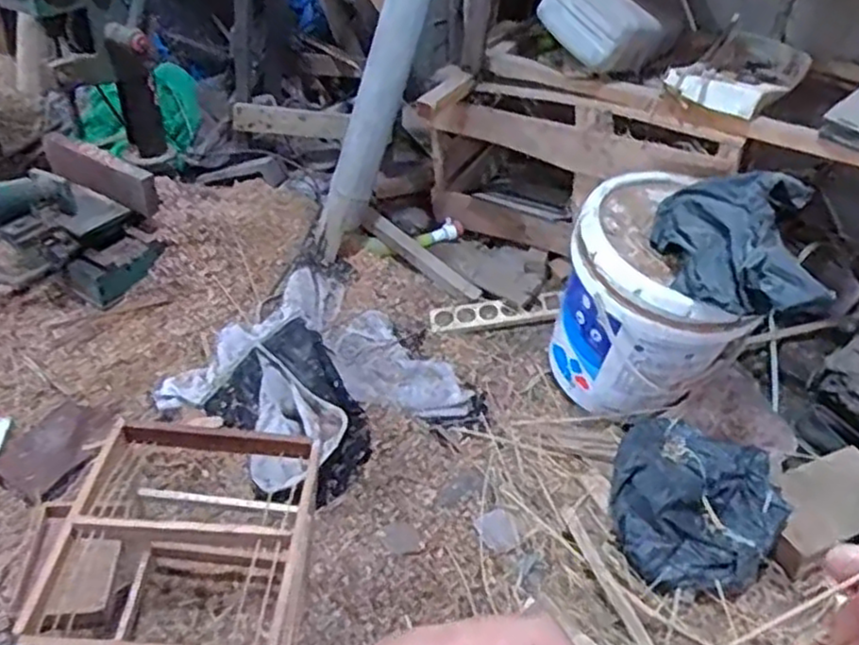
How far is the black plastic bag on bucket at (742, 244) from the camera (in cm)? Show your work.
Edge pixels: (659, 203), (833, 301)
Physical size ≈ 27.1 cm
Size in the image = sqrt((833 - 659)^2 + (301 - 203)^2) = 200 px
Focal length ≈ 710 px
Depth = focal length * physical size / size in the image = 710 * 27.1 / 200 = 96.2 cm
